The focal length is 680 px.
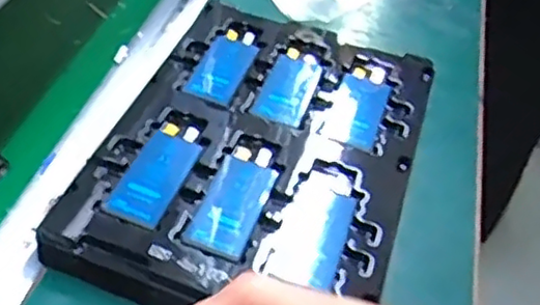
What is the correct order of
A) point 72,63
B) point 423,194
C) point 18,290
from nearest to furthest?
point 18,290
point 423,194
point 72,63

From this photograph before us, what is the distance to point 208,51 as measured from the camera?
0.620 metres

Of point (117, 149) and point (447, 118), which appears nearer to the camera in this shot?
point (117, 149)

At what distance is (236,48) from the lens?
2.066 ft

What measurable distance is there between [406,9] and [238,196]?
0.400 m

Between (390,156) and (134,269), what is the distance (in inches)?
8.89

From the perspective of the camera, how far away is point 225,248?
45.9 centimetres

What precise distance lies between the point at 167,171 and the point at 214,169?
0.036 m

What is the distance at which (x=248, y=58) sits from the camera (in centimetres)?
61.9

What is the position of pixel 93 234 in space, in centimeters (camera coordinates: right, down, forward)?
(-11.9, 5.6, 44.9)

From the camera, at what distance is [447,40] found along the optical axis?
0.747 m

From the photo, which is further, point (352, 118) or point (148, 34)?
point (148, 34)

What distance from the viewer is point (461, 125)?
0.640 meters

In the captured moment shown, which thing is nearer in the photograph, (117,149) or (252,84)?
(117,149)

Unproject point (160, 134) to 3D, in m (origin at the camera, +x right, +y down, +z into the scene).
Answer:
(-0.088, -0.014, 0.535)

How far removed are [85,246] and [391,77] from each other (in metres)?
0.324

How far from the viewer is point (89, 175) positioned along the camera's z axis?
487 millimetres

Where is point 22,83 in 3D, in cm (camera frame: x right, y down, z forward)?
(-32.6, -9.1, 85.9)

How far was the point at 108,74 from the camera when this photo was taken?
0.627 meters

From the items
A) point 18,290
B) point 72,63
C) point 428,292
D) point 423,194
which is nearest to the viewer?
point 18,290

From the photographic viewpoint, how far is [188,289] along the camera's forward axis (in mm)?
434

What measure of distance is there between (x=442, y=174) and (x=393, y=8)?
27.3cm

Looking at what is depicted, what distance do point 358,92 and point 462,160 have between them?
0.105 metres
